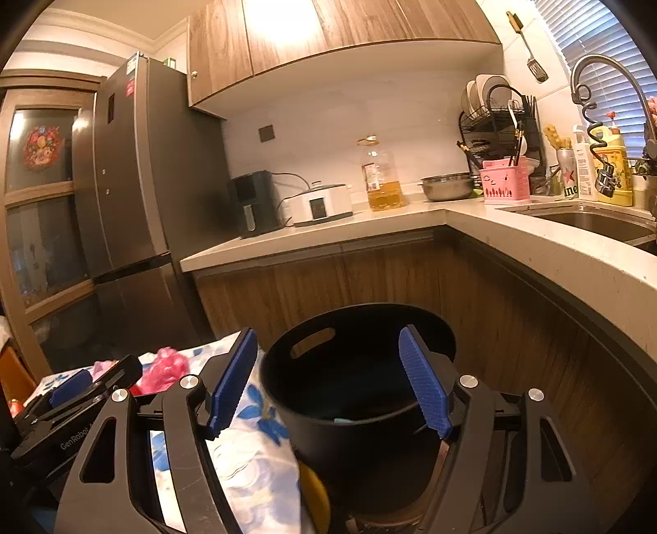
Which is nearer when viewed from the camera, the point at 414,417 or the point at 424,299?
the point at 414,417

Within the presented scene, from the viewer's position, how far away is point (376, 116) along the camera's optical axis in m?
1.13

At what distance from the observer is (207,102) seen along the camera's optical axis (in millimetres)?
949

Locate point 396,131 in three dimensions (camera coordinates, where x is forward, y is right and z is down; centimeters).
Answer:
(113.9, 35.6, -70.7)

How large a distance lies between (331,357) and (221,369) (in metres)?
0.32

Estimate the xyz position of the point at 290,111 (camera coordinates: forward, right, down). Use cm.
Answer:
(119.5, -20.1, -86.6)

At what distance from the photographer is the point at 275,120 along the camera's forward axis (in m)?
1.22

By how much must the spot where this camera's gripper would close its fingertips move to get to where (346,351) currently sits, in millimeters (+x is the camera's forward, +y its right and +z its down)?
(254, 30, 92)

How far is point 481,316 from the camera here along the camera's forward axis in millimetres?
540

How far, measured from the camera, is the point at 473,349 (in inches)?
24.03

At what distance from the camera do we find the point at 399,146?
1159 millimetres

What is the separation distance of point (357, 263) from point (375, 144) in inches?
22.58

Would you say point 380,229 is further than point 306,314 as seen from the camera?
No

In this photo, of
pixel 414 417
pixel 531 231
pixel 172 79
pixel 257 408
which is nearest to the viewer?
pixel 414 417

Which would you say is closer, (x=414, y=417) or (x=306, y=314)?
(x=414, y=417)

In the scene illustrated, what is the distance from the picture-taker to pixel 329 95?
3.726ft

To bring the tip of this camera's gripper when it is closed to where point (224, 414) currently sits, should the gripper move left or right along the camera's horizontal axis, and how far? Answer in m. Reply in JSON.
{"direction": "left", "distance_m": 0.034}

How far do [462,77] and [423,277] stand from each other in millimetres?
1187

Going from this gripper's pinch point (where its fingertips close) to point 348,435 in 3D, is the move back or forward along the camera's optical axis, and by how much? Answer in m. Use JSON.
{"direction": "forward", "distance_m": 0.040}

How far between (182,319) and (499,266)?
3.375ft

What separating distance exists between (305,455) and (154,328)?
3.228ft

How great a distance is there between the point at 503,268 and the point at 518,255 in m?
0.12

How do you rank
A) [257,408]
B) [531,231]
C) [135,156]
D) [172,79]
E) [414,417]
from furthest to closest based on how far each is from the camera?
[172,79] > [135,156] > [257,408] > [531,231] > [414,417]

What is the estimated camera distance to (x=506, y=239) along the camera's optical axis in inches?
12.48

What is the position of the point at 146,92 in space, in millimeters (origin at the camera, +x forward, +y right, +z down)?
(657, -753, -738)

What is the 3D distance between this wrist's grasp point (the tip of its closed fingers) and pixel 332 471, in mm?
195

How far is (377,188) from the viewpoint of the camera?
1029mm
